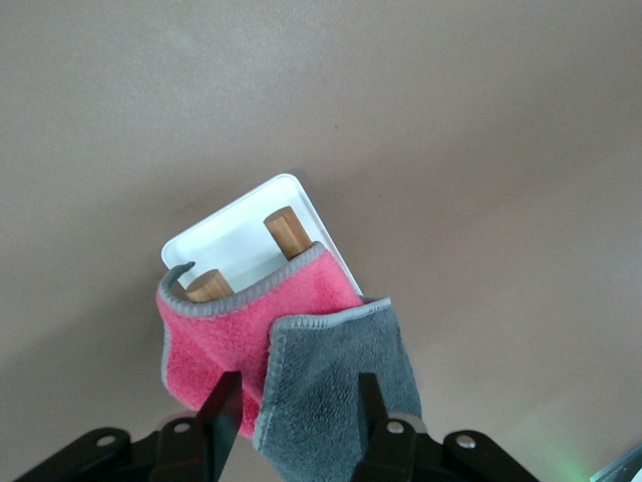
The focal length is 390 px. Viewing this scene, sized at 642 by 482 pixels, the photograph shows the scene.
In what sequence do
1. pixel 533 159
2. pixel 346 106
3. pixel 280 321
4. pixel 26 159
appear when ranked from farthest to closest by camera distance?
pixel 533 159
pixel 346 106
pixel 26 159
pixel 280 321

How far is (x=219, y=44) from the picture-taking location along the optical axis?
242 millimetres

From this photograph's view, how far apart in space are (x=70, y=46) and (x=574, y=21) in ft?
1.197

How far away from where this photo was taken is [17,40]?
213 millimetres

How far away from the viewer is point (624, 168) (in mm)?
367

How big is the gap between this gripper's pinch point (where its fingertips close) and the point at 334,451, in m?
0.031

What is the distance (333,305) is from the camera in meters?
0.184

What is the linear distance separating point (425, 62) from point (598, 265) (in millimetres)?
276

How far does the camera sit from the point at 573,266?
0.379 m

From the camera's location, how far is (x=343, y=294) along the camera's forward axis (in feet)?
0.617

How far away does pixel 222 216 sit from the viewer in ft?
0.865

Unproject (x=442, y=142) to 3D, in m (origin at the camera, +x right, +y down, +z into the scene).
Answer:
(0.093, -0.081, 0.304)

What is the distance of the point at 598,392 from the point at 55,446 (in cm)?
53.2

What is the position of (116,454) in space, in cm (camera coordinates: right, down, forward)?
(-5.5, 5.5, 10.2)

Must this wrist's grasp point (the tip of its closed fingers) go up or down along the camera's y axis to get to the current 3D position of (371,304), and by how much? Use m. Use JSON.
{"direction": "up", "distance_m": 0.032}

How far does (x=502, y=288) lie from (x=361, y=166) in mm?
183

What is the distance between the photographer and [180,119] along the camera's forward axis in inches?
9.67

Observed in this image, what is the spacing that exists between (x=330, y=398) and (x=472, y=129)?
0.242 meters

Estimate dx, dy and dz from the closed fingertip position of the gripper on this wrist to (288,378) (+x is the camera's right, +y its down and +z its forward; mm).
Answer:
(-3, -11, -15)

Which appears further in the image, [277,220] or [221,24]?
[221,24]

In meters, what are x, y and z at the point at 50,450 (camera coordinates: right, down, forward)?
(-0.194, 0.145, 0.273)

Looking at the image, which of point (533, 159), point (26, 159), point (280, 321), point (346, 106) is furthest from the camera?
point (533, 159)

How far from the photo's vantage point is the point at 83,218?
0.243 meters

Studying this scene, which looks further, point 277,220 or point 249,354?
point 277,220

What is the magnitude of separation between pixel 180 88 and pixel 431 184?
19.5 centimetres

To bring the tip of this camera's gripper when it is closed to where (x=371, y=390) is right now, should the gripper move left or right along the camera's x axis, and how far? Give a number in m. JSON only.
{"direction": "right", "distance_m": 0.028}

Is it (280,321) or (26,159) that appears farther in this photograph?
(26,159)
